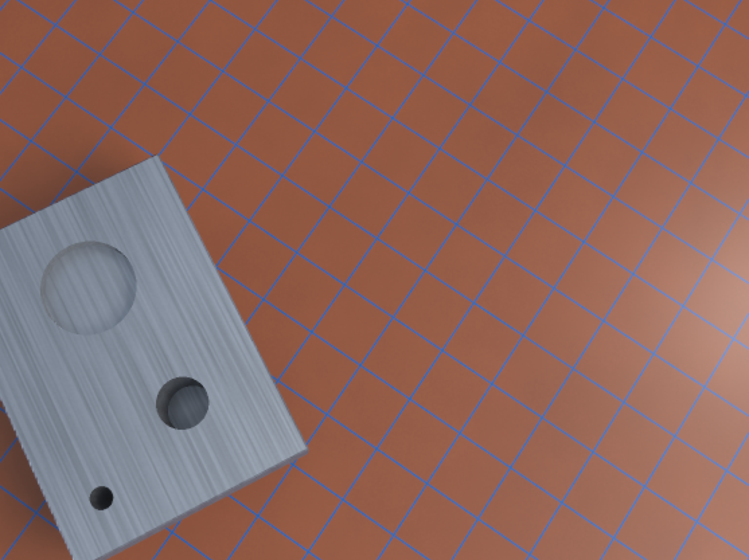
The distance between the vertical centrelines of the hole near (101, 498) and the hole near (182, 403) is 3.5 centimeters.
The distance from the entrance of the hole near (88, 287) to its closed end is 0.6 centimeters.
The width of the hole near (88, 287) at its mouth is 2.9 centimeters.
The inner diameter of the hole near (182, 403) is 1.5 centimeters.
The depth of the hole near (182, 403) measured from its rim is 2.6 centimeters.
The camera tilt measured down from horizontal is 77°.
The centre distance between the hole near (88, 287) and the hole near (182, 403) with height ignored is 4.5 centimeters.
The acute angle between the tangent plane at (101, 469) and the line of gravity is 90°.
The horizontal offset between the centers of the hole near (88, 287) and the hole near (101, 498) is 6.2 centimeters.
